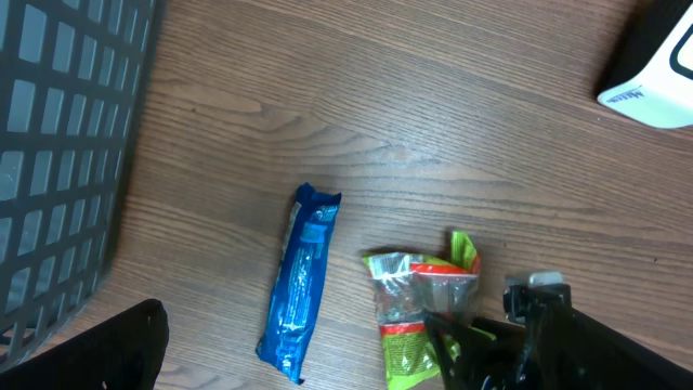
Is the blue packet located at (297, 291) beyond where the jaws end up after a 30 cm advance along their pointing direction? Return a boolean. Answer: false
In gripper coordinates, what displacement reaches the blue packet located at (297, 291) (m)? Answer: It's 0.046 m left, 0.151 m down and 0.182 m forward.
